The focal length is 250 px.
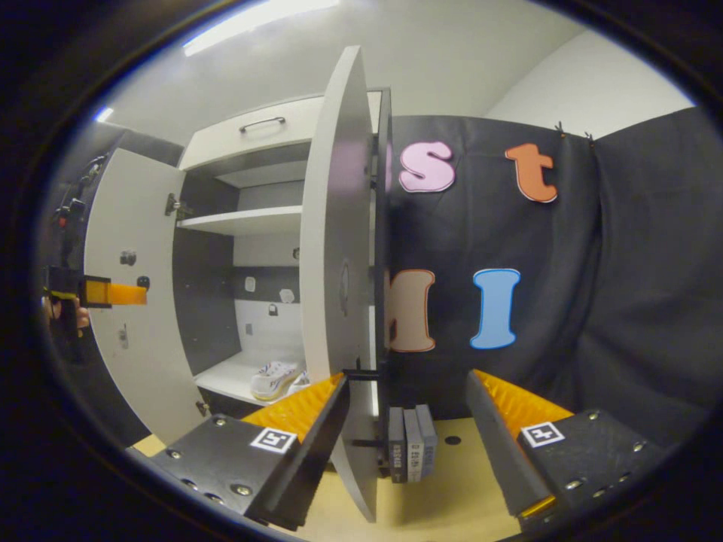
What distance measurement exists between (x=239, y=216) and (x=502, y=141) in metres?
0.84

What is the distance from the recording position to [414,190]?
2.289 ft

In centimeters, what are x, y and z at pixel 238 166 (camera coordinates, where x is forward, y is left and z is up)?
(47.7, 30.7, 27.8)

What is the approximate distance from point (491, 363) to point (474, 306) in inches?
9.46

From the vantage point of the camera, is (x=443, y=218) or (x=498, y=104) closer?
(x=443, y=218)

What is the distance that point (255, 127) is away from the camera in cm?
40.9

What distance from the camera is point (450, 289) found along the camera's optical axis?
689 mm

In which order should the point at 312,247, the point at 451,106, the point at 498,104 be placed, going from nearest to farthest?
the point at 312,247 < the point at 498,104 < the point at 451,106

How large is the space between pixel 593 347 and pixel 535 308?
289 millimetres

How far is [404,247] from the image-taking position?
0.71 m

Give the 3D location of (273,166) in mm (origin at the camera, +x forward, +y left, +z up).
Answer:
(522, 228, 288)

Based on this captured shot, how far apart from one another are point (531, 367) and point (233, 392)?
91.3 centimetres

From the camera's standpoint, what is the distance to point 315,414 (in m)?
0.10

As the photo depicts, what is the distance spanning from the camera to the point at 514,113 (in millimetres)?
1176

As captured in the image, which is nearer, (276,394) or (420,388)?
(276,394)

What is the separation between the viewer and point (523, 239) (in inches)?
24.14

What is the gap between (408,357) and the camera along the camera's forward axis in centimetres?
73.6

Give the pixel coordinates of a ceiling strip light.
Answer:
(259, 22)
